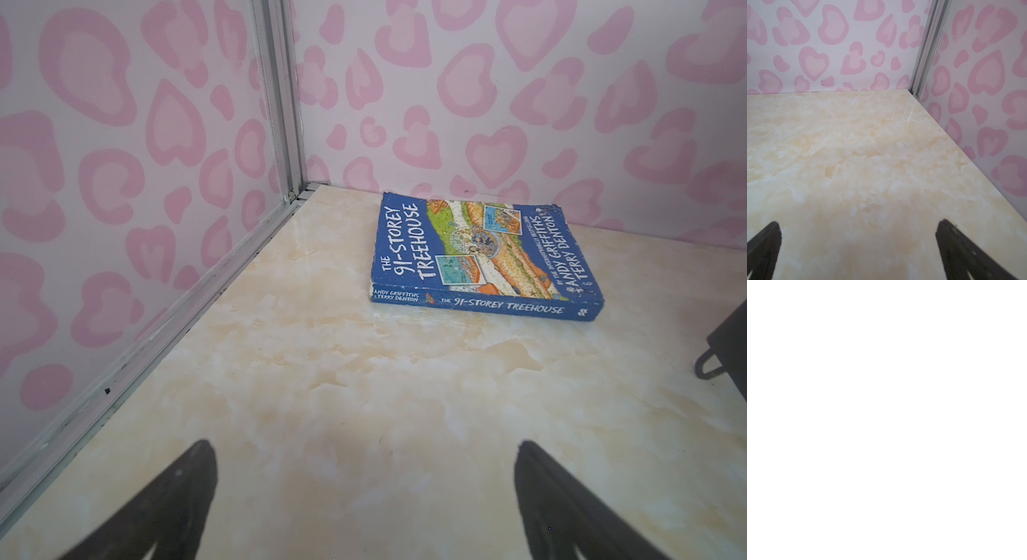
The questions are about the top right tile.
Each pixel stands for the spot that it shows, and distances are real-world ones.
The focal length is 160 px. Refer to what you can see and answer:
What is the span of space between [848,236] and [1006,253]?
17.7 cm

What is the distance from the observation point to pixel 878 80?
1.520 ft

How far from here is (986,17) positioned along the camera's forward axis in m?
0.330

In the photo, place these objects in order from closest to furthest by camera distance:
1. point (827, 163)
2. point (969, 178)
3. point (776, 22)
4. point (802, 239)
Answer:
point (802, 239), point (827, 163), point (969, 178), point (776, 22)

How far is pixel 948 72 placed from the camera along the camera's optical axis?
1.370ft

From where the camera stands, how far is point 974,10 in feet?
1.146

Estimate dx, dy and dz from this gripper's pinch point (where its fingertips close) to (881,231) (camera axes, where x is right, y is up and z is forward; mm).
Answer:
(11, -49, 90)

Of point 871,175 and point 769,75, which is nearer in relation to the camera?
point 871,175

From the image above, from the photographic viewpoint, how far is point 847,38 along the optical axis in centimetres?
36.8

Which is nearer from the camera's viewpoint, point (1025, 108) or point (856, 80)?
point (1025, 108)

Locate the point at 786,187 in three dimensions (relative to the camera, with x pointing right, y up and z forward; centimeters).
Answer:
(-13.5, -6.0, 18.9)

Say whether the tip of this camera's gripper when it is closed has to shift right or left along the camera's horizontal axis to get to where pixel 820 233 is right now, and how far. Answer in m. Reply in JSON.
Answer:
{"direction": "left", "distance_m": 0.055}

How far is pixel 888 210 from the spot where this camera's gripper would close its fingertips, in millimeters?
118

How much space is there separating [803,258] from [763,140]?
192mm

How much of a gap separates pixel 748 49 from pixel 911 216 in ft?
1.469

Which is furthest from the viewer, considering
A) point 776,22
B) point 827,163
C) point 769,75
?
point 769,75

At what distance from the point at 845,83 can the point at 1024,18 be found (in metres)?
0.355

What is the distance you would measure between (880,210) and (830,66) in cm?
35.3

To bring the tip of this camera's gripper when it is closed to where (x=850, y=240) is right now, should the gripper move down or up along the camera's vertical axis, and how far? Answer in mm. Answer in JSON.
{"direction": "down", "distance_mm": 53}

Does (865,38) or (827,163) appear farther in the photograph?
(865,38)

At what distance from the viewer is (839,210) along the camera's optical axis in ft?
0.611

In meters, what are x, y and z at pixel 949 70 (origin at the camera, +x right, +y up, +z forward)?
(0.145, 0.157, 0.415)

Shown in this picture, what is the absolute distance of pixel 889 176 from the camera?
0.792ft

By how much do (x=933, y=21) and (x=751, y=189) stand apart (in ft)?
1.610

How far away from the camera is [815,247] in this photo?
153mm

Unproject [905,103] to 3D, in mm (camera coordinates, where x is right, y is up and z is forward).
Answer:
(43, 86, 415)

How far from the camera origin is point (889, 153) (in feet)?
0.906
